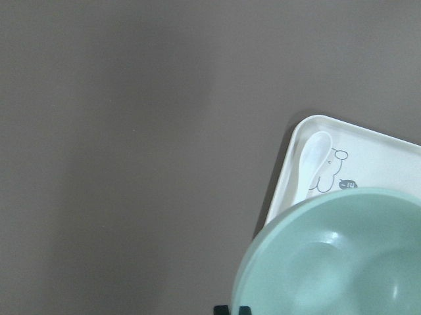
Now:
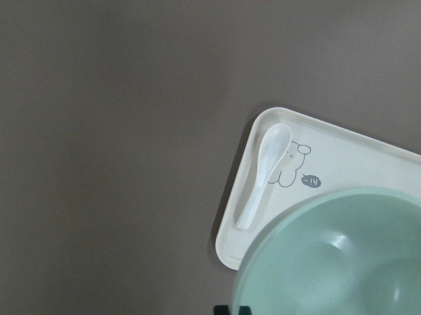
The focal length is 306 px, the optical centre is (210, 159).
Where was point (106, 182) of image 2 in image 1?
[151, 192]
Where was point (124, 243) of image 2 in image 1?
[169, 250]
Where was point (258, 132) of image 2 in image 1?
[298, 139]
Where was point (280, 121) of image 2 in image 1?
[320, 128]
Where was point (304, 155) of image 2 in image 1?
[341, 160]
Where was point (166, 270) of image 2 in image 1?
[210, 276]
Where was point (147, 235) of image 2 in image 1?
[191, 242]
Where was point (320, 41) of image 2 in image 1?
[357, 48]
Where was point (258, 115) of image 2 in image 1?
[299, 123]
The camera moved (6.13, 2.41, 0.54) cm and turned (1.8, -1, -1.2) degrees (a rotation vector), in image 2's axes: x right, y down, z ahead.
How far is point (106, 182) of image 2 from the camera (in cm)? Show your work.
In image 1: (151, 192)
Lens distortion: small
With the camera's turn undone = (151, 192) rotated by (-1.8, 1, 1.2) degrees = (156, 200)
Shift in x = 156 - 106 = 50 px
Pixels from centre = 156 - 210 = -54 px
Depth = (focal length · move right - pixels from centre · move ahead) / shift = (306 · 6.13 - (-54) · 0.54) / 50 = (1875.78 - (-29.16)) / 50 = 1904.94 / 50 = 38.1 cm
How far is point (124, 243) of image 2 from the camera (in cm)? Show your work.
In image 1: (169, 250)
Lens distortion: small
With the camera's turn undone = (169, 250) rotated by (-1.8, 1, 1.2) degrees = (172, 260)
Shift in x = 172 - 124 = 48 px
Pixels from centre = 172 - 210 = -38 px
Depth = (focal length · move right - pixels from centre · move ahead) / shift = (306 · 6.13 - (-38) · 0.54) / 48 = (1875.78 - (-20.52)) / 48 = 1896.3 / 48 = 39.5 cm
